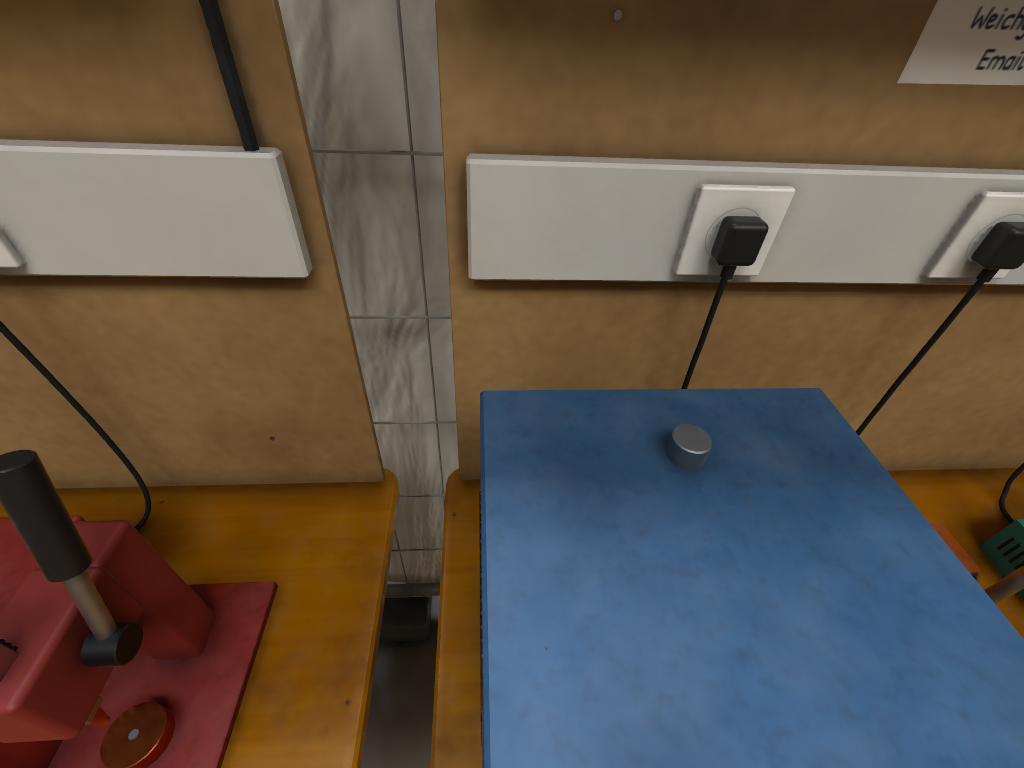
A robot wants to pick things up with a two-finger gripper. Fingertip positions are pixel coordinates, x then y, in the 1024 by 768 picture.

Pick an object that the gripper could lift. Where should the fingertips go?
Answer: [[653, 438], [719, 468]]

